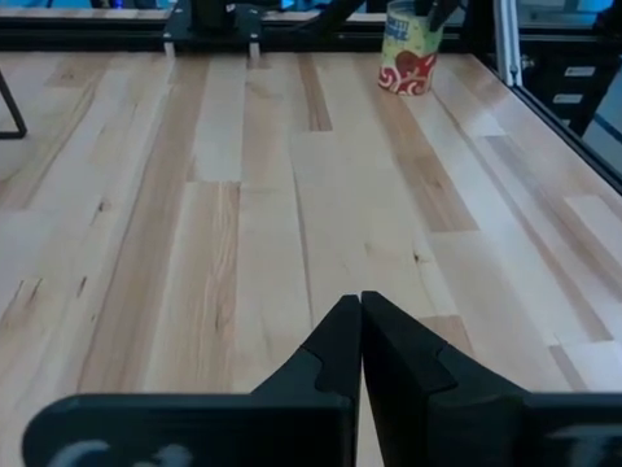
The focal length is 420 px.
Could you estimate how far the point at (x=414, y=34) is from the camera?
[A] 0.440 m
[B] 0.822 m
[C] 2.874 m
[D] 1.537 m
A
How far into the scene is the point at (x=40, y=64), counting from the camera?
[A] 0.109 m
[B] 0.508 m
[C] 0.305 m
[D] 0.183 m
B
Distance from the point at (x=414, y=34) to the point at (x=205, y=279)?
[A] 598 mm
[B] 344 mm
B
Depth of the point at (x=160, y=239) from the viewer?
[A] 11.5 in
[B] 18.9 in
A
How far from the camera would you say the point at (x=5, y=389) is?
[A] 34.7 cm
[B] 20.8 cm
B
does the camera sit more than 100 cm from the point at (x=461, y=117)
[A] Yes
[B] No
B
